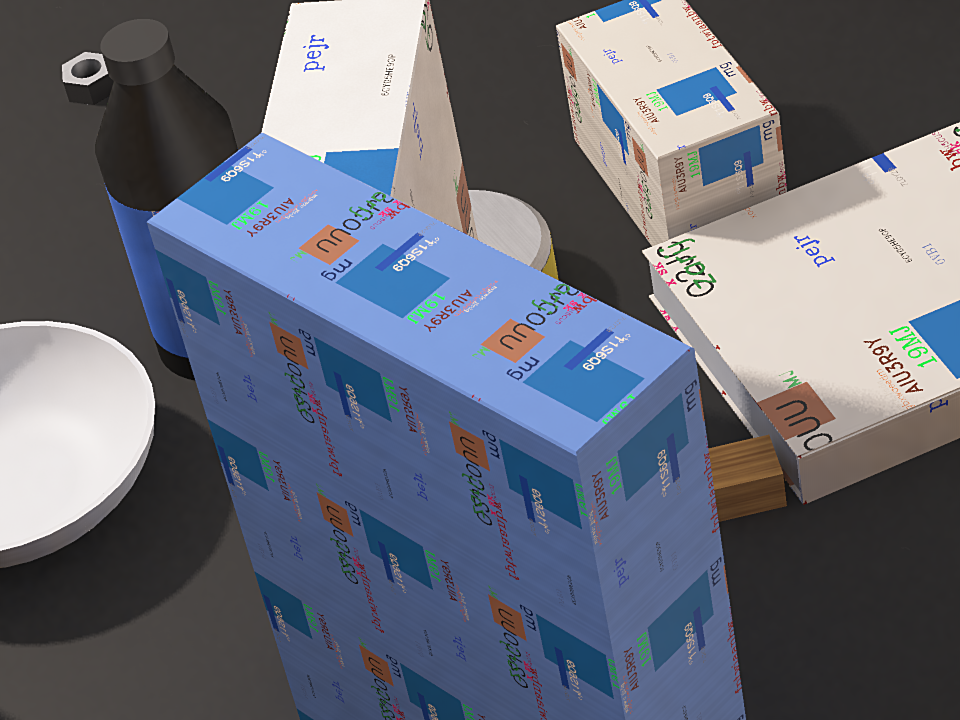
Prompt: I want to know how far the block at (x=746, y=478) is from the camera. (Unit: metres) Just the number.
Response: 1.21

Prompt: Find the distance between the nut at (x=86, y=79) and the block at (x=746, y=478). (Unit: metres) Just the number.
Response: 0.47

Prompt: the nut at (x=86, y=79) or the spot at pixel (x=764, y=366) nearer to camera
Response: spot at pixel (x=764, y=366)

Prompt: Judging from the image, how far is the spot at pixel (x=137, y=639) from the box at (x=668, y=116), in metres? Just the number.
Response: 0.34

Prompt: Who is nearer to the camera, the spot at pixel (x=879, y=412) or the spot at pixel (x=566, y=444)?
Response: spot at pixel (x=566, y=444)

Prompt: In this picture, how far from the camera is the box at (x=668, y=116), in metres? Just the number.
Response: 1.31

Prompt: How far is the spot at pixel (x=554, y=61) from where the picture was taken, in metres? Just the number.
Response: 1.47

